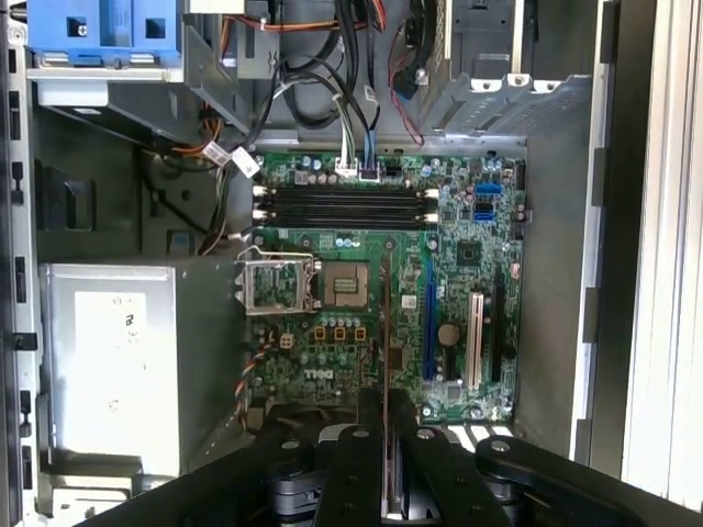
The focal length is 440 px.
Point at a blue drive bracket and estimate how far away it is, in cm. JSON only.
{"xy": [101, 33], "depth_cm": 23.3}
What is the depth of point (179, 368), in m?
0.263
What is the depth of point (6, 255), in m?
0.243
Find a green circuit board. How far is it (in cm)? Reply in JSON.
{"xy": [333, 354], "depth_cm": 40.1}
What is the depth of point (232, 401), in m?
0.363
